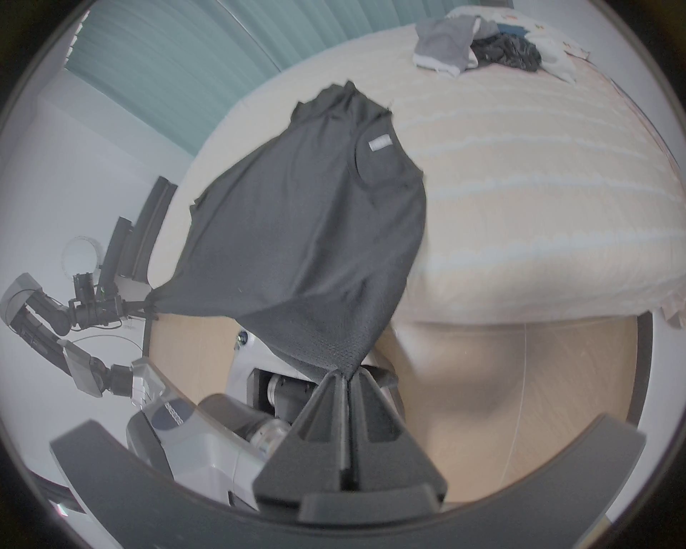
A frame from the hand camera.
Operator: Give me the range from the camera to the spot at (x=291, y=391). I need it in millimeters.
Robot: 424 mm
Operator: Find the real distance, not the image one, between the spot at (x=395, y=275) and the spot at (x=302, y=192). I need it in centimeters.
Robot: 19.0 cm
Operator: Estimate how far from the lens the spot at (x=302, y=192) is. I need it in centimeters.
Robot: 26.0 cm
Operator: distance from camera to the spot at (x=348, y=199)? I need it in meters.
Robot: 0.218 m
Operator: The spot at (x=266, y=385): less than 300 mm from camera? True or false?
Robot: false
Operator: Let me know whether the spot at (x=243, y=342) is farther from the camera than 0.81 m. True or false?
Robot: false
